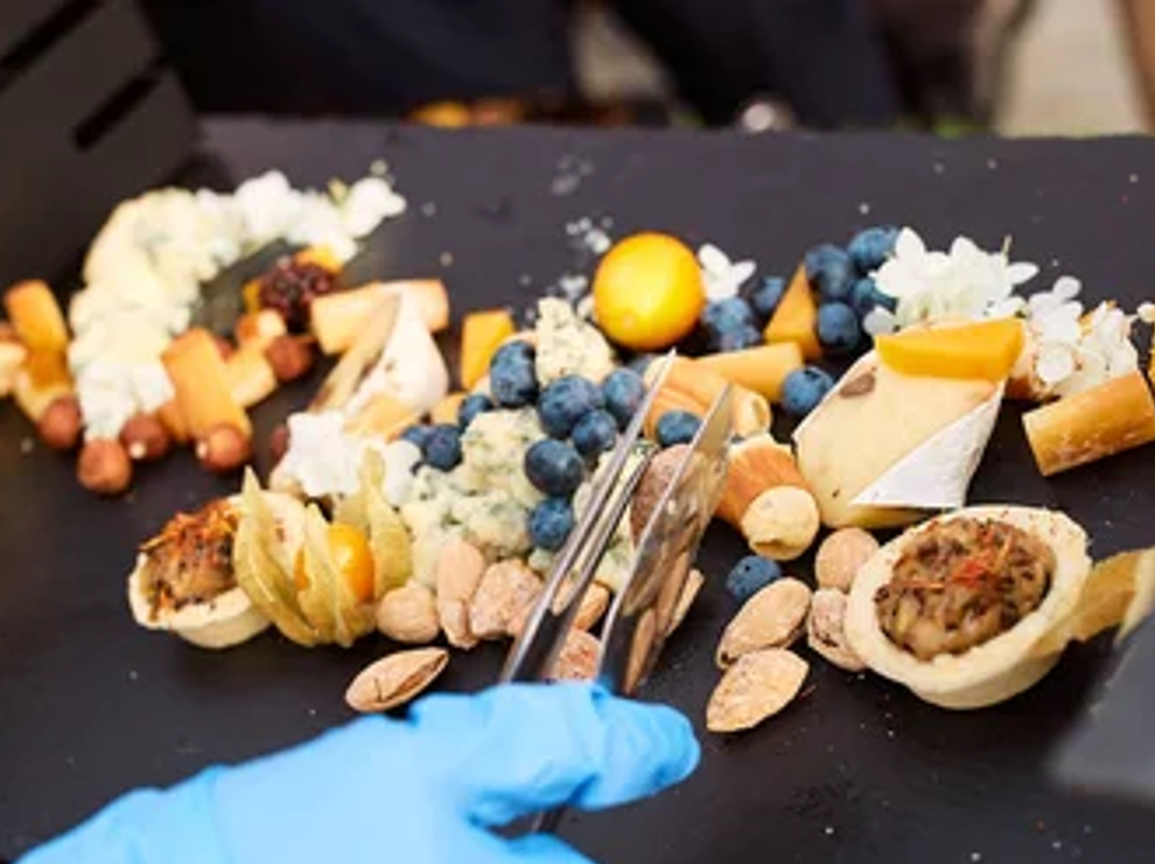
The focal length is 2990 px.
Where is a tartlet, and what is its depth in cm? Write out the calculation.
Position in the image: (971, 603)
Endpoints: (859, 652), (1090, 550)
Span in the image = √((1090 - 859)² + (652 - 550)²) = 253 px
True span ≈ 5.0 cm
Distance = focal length · true span / span in the image = 2990 · 5.0 / 253 = 59.1 cm
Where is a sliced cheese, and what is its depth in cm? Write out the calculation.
Position in the image: (897, 442)
Endpoints: (810, 477), (1002, 400)
Span in the image = √((1002 - 810)² + (477 - 400)²) = 207 px
True span ≈ 4.4 cm
Distance = focal length · true span / span in the image = 2990 · 4.4 / 207 = 63.6 cm
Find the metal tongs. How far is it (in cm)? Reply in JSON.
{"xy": [533, 666], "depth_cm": 58.4}
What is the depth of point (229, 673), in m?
0.678
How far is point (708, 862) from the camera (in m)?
0.599
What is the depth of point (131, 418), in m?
0.754
